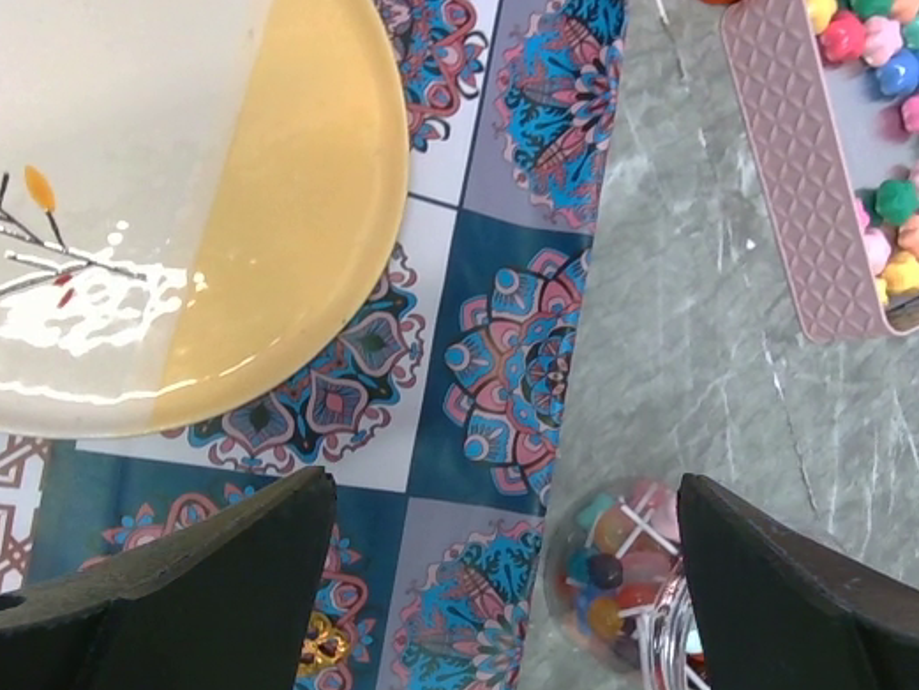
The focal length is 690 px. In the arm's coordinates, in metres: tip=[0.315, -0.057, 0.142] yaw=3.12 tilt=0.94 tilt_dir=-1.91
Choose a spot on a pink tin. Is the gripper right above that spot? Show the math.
Pink tin: pixel (826, 142)
Where the gripper would land: (388, 450)
Offset right in the picture ≈ 0.179 m
Offset up in the picture ≈ 0.133 m
Picture right, in the arm's axes = (cos(yaw), sin(yaw)) = (cos(3.12), sin(3.12)) = (-1.000, 0.022)
Picture up, in the arm's axes = (-sin(yaw), cos(yaw)) = (-0.022, -1.000)
Move = offset right · picture right + offset up · picture up = 0.179 · (-1.000, 0.022) + 0.133 · (-0.022, -1.000) = (-0.182, -0.129) m
Target = tip + move = (0.315, -0.057) + (-0.182, -0.129) = (0.133, -0.186) m
Distance to move = √((-0.182)² + (-0.129)²) = 0.223 m
Lined up (within 0.02 m)? 0.223 ≥ 0.02, so no
